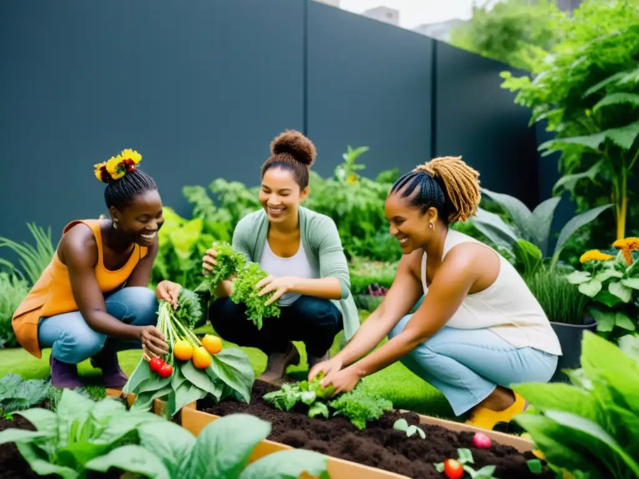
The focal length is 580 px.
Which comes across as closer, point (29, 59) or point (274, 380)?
point (274, 380)

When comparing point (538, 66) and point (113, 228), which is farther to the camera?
point (538, 66)

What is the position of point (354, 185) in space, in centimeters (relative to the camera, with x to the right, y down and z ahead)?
(38, -58, 621)

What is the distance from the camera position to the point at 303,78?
6.62 meters

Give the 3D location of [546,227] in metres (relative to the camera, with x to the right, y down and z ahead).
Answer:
(1.56, -0.08, 3.99)

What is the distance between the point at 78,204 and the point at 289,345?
2753mm

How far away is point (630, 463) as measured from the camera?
1.26m

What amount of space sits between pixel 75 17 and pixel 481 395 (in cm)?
434

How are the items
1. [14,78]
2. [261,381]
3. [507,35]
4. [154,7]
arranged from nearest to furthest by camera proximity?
[261,381] → [14,78] → [154,7] → [507,35]

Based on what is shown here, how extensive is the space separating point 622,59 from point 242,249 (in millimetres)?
3830

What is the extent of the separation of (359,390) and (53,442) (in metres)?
1.06

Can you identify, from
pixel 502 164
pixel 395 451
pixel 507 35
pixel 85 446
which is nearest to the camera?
pixel 85 446

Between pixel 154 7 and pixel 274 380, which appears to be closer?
pixel 274 380

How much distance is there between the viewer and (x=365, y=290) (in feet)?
17.1

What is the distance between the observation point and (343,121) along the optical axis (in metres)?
7.12

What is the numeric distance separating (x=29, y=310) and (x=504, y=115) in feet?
27.2

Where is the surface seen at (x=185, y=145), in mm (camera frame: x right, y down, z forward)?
(-1288, -905, 5559)

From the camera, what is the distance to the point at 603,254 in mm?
2980

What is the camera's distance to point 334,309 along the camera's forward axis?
114 inches

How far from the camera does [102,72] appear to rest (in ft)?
16.3

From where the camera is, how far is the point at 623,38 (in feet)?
15.7

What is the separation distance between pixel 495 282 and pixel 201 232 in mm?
3263

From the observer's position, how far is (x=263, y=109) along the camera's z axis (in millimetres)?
6219
